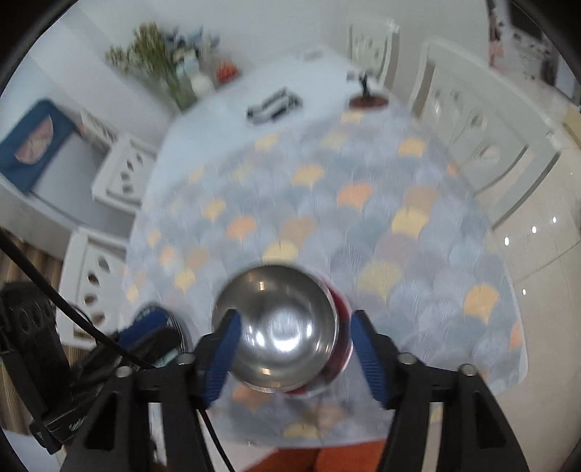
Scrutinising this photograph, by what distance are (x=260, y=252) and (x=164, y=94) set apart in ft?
3.31

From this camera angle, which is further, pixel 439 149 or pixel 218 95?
pixel 218 95

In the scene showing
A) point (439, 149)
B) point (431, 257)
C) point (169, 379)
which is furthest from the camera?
point (439, 149)

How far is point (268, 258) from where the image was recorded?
0.33 m

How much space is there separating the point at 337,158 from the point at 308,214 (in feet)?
0.40

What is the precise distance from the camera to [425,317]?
0.23 meters

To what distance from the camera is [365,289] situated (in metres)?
0.27

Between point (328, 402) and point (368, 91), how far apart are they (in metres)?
0.57

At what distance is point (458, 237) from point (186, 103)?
1.12 meters

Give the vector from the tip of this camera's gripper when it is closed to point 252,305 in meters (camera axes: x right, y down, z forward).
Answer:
(-0.038, 0.009, 0.077)

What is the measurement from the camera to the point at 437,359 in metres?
0.20

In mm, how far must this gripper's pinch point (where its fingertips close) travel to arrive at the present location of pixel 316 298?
59

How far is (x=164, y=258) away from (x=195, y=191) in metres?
0.17

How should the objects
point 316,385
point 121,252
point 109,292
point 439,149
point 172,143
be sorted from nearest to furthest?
1. point 316,385
2. point 439,149
3. point 109,292
4. point 121,252
5. point 172,143

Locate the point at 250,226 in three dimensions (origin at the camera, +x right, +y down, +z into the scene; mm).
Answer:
(-70, -52, 367)

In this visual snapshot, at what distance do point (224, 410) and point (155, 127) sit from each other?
1098mm

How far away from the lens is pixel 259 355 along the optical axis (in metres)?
0.19

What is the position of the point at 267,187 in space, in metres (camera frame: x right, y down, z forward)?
(-0.044, -0.124, 0.385)

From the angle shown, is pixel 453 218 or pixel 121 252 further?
pixel 121 252

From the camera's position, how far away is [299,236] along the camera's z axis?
12.84 inches

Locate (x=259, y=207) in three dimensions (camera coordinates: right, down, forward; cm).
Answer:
(-5.7, -8.6, 37.5)

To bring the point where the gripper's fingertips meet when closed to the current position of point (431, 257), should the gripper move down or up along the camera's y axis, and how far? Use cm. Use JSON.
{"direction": "up", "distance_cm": 3.6}

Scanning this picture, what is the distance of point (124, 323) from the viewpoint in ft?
1.33

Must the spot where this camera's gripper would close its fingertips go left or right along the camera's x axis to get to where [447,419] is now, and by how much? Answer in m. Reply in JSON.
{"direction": "right", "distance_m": 0.053}

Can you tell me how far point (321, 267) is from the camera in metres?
0.30

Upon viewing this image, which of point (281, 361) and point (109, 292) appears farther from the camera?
point (109, 292)

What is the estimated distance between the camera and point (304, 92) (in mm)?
506
